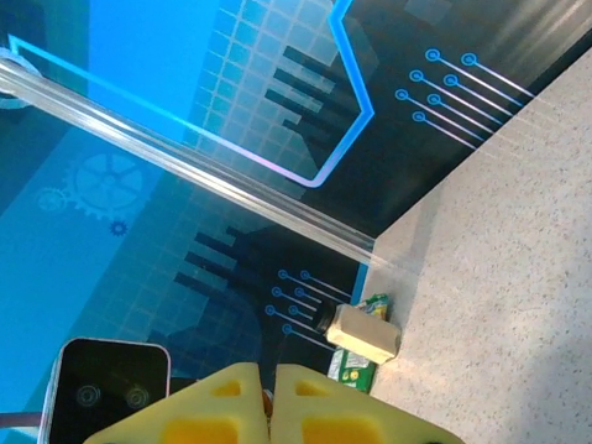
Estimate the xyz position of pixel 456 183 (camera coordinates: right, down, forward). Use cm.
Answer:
(22.3, -5.4, 68.9)

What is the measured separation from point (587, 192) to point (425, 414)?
0.855ft

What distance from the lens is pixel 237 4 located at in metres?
0.641

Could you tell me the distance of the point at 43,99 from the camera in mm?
860

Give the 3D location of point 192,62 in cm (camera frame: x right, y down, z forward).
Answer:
(-16.3, -25.0, 74.5)

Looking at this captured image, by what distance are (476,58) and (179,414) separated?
2.027ft

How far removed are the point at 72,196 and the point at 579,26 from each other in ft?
2.511

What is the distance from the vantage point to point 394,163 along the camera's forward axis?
30.64 inches

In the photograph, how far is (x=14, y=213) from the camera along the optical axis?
76.5 cm

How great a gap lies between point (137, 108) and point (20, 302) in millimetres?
390

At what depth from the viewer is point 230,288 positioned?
83.8cm

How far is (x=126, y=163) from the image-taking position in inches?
34.63

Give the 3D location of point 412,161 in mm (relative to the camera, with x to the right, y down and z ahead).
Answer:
(179, -94, 761)

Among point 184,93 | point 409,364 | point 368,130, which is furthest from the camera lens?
point 184,93

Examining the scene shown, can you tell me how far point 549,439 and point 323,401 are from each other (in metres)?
0.343

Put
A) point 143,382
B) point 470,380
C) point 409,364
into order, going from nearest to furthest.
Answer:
point 143,382
point 470,380
point 409,364

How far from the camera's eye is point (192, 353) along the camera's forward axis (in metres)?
0.765

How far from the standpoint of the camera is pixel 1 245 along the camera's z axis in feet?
2.410

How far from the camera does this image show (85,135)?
876 mm

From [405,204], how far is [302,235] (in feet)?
0.684

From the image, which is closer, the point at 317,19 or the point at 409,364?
the point at 409,364

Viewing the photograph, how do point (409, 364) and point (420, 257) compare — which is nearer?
point (409, 364)

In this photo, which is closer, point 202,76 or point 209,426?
point 209,426
